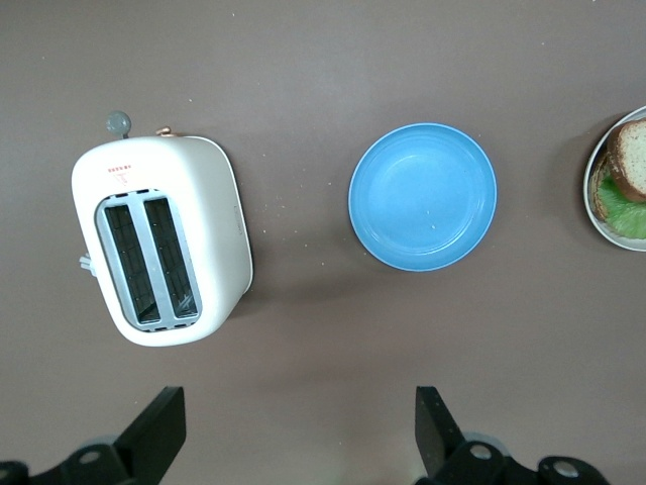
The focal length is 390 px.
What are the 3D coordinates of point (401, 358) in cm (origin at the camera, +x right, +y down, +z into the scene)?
(11.6, 17.3, 60.6)

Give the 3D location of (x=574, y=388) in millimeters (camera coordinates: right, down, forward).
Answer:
(395, 225, 616)

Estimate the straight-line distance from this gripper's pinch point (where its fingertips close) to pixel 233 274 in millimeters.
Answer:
315

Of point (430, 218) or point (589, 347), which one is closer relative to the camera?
point (430, 218)

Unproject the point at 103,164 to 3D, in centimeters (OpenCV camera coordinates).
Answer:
(-21.7, -8.0, 37.7)

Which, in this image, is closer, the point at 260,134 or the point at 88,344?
the point at 260,134

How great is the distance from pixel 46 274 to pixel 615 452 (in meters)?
0.946

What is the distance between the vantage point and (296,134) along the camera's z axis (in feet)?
1.727

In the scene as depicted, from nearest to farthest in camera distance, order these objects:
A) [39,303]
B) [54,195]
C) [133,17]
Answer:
1. [133,17]
2. [54,195]
3. [39,303]

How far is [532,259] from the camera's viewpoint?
22.28 inches

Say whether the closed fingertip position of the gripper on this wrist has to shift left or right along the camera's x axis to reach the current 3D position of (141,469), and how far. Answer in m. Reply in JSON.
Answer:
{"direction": "left", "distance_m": 0.045}

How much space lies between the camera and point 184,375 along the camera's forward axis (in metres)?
0.617

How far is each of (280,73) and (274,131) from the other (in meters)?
0.074

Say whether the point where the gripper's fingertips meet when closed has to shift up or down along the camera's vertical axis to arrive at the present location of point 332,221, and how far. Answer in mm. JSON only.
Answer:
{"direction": "up", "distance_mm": 98}

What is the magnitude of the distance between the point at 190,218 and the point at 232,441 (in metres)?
0.434

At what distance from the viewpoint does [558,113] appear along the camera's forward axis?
0.517 meters

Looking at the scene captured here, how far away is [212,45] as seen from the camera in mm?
500

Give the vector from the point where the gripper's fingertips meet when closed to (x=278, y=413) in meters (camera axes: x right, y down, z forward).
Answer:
(-0.068, 0.208, 0.468)

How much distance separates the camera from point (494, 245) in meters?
0.561

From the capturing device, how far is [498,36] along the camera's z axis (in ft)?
1.626

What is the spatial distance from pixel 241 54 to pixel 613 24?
0.472 metres

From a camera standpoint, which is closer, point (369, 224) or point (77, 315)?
point (369, 224)

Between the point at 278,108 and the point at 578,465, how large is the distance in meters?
0.502

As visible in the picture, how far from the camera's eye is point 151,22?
1.622 feet

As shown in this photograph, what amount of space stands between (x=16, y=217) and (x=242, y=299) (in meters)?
0.343

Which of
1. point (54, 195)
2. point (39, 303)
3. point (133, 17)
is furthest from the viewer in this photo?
point (39, 303)

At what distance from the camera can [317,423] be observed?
63.6cm
